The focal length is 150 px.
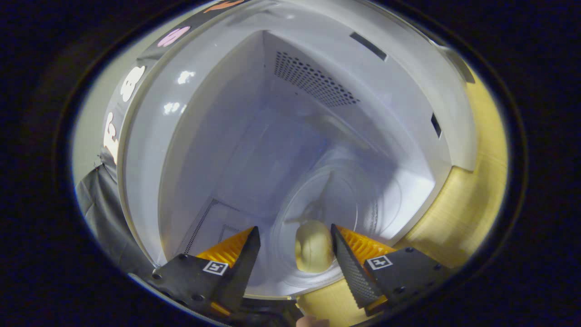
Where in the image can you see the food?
(312, 247)

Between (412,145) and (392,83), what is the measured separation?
0.169 feet

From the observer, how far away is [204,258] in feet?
0.210

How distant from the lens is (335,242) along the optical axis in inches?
4.35

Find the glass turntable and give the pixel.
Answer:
(345, 205)

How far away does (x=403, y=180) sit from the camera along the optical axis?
0.125 metres

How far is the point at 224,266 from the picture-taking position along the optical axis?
0.059 metres

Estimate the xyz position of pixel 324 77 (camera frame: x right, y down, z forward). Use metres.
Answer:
(0.020, -0.060, 0.071)

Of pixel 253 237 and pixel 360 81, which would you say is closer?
pixel 360 81

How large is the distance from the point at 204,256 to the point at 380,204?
0.174m

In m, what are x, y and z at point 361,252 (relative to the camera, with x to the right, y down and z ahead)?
(0.049, 0.068, 0.076)

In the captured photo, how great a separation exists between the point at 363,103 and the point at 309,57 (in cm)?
4.5

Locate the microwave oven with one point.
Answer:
(290,136)

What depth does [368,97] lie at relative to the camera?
0.212 feet

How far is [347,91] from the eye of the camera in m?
0.072

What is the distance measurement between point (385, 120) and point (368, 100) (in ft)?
0.065

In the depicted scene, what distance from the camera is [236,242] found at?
96 mm

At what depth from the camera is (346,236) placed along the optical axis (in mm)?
107
